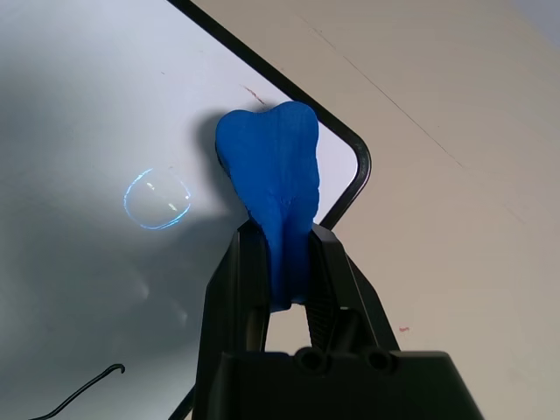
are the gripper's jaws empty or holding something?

holding something

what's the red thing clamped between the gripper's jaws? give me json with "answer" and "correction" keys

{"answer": "a lumpy, soft-looking object", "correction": "it's blue, not red"}

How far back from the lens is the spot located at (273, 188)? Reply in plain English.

That's 11.7 centimeters.

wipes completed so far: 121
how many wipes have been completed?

121 wipes

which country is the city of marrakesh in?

morocco

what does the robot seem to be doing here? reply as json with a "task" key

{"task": "holding a soft-looking blue object over a white board, maybe to wipe it or to move it"}

